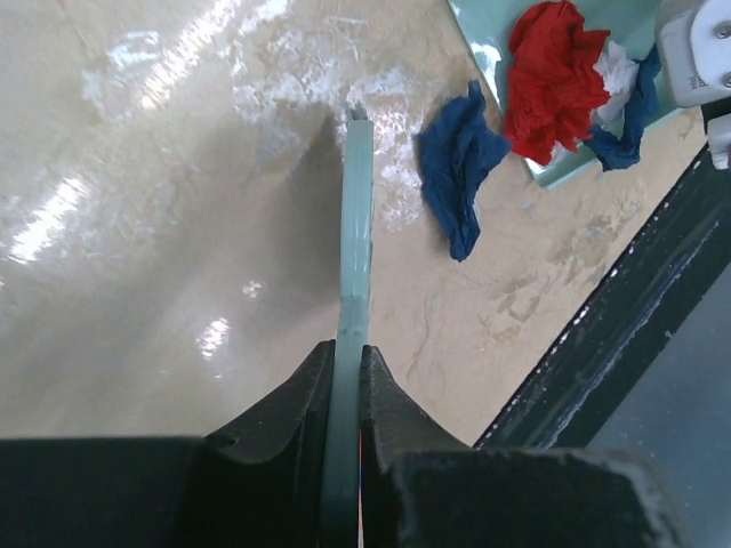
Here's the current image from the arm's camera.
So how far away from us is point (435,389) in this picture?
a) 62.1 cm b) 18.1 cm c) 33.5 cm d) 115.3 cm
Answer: c)
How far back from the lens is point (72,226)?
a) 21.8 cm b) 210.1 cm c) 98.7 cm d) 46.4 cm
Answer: a)
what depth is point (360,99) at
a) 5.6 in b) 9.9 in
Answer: b)
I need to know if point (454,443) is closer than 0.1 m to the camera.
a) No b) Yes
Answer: b)
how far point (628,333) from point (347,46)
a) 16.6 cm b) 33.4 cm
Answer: b)
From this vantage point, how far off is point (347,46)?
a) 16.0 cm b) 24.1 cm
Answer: b)
